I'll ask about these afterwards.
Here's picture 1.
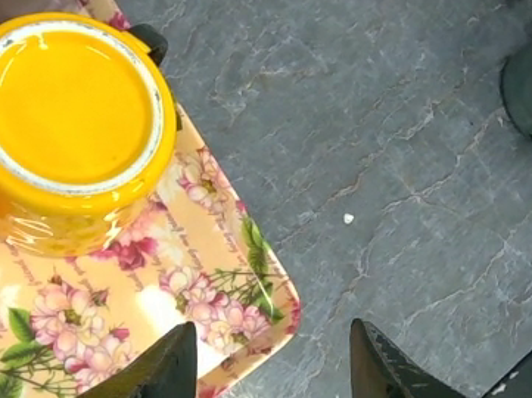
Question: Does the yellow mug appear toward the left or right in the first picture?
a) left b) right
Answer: a)

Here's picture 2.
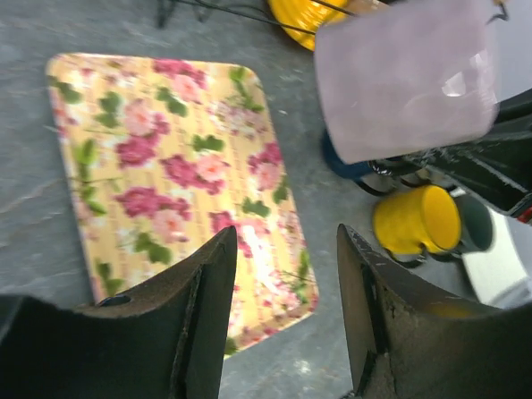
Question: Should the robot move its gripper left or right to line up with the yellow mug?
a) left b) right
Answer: b)

